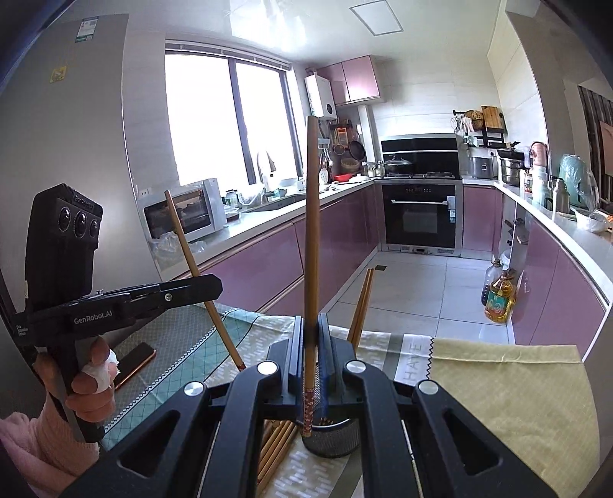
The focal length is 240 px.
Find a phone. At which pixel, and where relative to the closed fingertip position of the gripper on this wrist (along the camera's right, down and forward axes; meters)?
[134,364], offset (-0.379, 0.180, 0.246)

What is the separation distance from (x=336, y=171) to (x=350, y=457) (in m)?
2.658

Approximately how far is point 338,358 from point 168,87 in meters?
1.802

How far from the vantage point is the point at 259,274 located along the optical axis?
1050 mm

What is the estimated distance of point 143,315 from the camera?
0.113m

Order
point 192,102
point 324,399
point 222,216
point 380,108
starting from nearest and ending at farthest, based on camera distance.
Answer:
1. point 324,399
2. point 222,216
3. point 192,102
4. point 380,108

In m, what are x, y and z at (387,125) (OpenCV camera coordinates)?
(0.940, -1.647, 2.303)

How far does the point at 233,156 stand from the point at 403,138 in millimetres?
1823

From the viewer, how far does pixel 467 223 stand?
1847 mm

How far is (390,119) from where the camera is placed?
2.251 metres

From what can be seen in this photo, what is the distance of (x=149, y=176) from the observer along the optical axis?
3.320 ft

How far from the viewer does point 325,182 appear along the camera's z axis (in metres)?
2.318

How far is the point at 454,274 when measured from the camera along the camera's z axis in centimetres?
178.7

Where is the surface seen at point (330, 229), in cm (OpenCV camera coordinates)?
(14.9, -24.4, 158.0)

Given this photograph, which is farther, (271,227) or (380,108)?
(380,108)

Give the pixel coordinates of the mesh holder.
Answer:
[333,441]

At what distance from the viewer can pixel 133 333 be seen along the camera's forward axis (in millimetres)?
465

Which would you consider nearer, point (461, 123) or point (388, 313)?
point (388, 313)

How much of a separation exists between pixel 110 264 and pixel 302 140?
2.246 m
